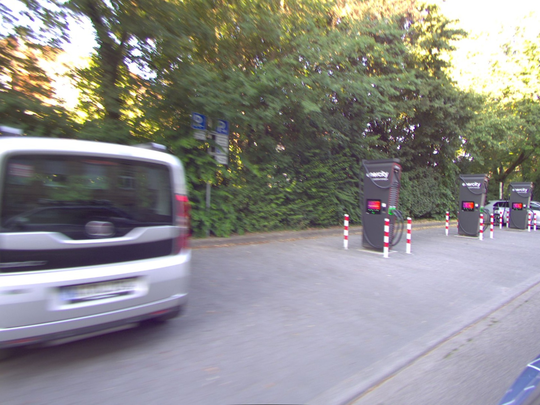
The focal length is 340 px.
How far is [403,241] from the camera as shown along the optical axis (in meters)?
10.5

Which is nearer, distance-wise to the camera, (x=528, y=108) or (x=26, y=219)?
(x=26, y=219)

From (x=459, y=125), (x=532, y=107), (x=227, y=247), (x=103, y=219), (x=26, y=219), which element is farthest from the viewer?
(x=532, y=107)

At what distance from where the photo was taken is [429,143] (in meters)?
18.0

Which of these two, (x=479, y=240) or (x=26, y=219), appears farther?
(x=479, y=240)

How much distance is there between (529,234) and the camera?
14.1 m

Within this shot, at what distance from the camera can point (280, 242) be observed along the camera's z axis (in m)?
9.27

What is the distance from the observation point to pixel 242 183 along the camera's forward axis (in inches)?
409

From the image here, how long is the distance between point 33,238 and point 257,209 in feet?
27.0

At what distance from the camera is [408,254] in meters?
8.34

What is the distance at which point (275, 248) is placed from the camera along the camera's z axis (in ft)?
27.4

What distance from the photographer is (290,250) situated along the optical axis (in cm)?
818

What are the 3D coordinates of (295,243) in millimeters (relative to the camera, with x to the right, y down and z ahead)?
(720, 1089, 9211)

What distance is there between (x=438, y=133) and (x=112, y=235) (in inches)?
694

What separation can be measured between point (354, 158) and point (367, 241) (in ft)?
19.0

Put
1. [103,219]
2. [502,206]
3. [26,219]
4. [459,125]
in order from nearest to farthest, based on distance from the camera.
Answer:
[26,219] < [103,219] < [459,125] < [502,206]

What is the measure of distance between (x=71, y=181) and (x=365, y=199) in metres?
7.54

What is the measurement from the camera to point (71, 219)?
2.71 metres

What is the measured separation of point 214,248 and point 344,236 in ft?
16.1

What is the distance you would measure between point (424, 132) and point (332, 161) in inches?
281

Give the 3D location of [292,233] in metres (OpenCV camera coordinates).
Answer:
(0.70, 0.92, 10.51)

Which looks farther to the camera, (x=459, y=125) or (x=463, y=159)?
(x=463, y=159)

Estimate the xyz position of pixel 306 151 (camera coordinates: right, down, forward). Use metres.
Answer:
(1.24, -1.62, 11.10)
